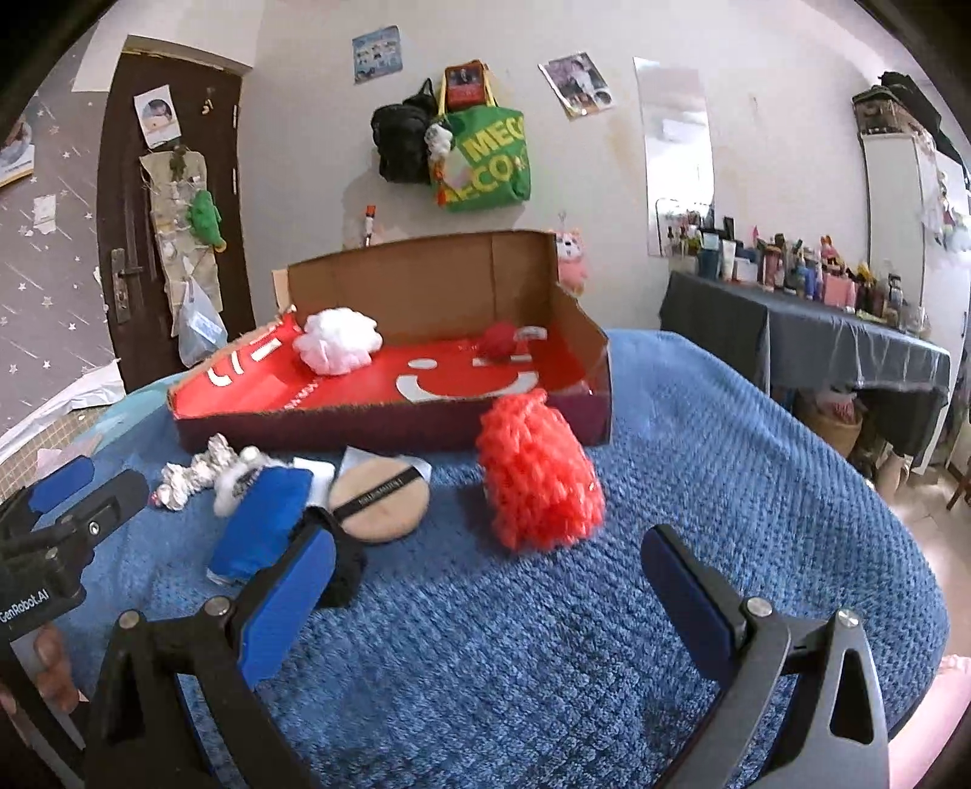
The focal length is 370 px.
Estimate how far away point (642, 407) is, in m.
0.285
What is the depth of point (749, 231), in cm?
108.5
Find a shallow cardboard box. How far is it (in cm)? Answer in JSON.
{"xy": [440, 286], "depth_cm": 43.5}
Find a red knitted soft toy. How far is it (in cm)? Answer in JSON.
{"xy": [541, 480], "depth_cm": 14.4}
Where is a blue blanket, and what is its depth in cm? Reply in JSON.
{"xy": [473, 664], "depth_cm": 11.4}
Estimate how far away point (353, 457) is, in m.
0.226
